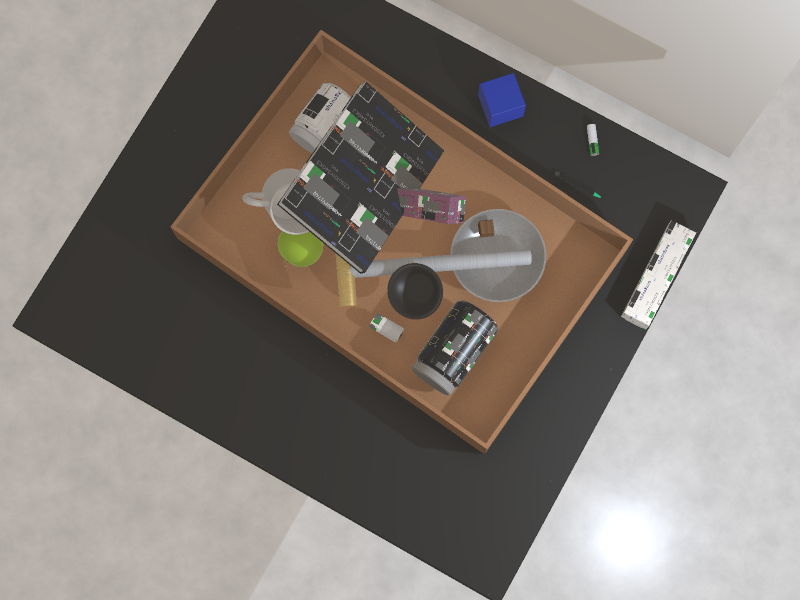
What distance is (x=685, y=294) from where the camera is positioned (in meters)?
3.04

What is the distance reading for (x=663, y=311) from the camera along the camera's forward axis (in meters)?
3.03

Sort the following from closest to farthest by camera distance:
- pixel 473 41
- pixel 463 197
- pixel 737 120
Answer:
pixel 463 197
pixel 737 120
pixel 473 41

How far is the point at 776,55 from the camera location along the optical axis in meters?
2.58

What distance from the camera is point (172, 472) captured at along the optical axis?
9.736 feet

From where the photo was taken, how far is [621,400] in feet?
9.82

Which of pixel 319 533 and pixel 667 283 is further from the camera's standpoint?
pixel 319 533

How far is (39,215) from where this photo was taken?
307.5 centimetres

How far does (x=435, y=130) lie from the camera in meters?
2.46

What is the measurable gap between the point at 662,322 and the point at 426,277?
2.771 ft

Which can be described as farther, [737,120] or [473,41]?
[473,41]

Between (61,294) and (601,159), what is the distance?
89.6cm

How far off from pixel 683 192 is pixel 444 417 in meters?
0.55

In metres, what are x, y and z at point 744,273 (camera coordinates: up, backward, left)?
(0.054, -3.045, -0.696)

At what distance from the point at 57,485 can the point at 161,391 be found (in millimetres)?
697

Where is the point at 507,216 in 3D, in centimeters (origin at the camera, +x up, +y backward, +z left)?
(13.3, -239.9, -17.1)

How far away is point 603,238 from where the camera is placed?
241.4 cm
